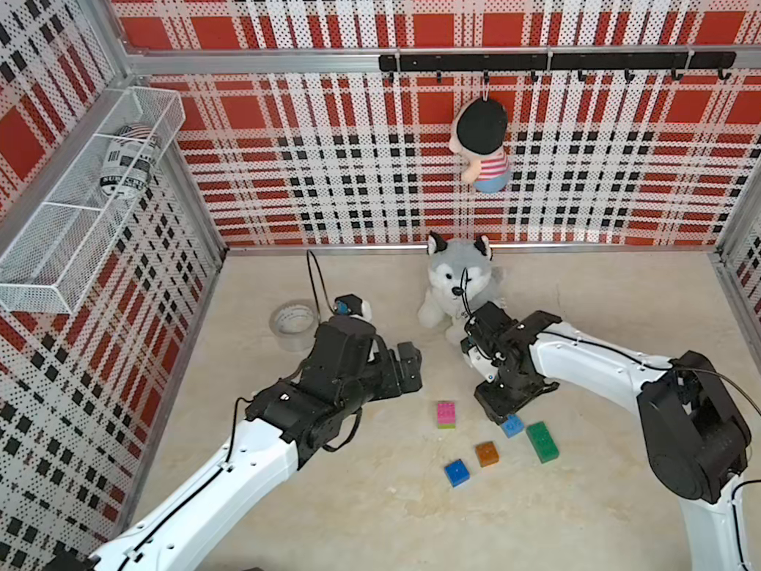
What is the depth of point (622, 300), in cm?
113.1
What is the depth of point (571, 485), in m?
0.893
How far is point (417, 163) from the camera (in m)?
1.117
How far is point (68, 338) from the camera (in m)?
0.797
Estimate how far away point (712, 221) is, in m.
1.229
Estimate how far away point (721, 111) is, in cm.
101.8
